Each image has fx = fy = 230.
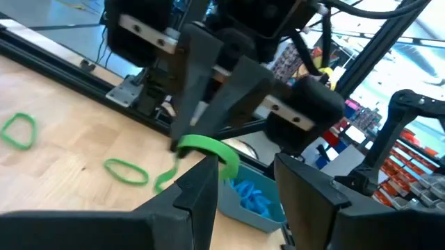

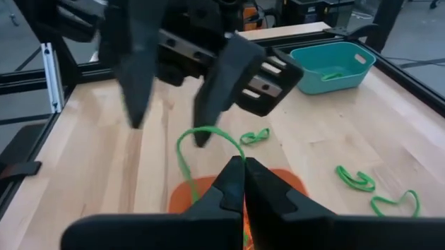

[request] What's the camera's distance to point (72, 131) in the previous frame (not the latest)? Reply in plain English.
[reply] Along the camera's viewing axis, point (72, 131) in the previous frame (not the latest) is 14.4 inches out.
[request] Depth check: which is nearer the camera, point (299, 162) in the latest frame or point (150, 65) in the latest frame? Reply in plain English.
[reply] When point (299, 162) in the latest frame and point (150, 65) in the latest frame are compared by distance to the camera, the closer is point (150, 65) in the latest frame.
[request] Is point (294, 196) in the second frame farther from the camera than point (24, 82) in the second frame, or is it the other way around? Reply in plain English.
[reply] Of point (294, 196) in the second frame and point (24, 82) in the second frame, the one with the larger depth is point (24, 82) in the second frame.
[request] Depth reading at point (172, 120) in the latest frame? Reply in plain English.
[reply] The distance between the lens and point (172, 120) in the latest frame is 17.5 inches.
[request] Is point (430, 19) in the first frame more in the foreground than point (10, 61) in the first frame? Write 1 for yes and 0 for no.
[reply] 0
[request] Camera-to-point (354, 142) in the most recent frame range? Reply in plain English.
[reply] From where the picture was taken, point (354, 142) in the most recent frame is about 14.7 inches away.
